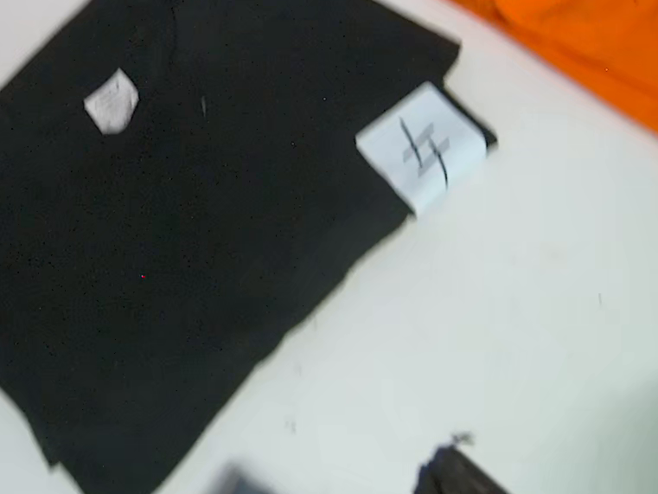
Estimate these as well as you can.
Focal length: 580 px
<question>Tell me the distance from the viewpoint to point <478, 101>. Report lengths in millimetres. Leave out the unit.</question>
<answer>333</answer>
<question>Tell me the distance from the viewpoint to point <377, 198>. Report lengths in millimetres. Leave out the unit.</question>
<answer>302</answer>
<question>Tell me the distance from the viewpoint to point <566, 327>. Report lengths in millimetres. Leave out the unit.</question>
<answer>307</answer>
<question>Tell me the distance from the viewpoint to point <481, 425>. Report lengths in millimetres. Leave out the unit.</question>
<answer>296</answer>
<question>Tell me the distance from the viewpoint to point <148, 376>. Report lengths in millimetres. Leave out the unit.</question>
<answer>282</answer>
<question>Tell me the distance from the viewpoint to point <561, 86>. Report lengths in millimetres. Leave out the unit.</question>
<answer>335</answer>
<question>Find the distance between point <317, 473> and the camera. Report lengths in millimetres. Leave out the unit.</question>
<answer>290</answer>
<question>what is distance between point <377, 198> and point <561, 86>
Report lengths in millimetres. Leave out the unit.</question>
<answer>111</answer>
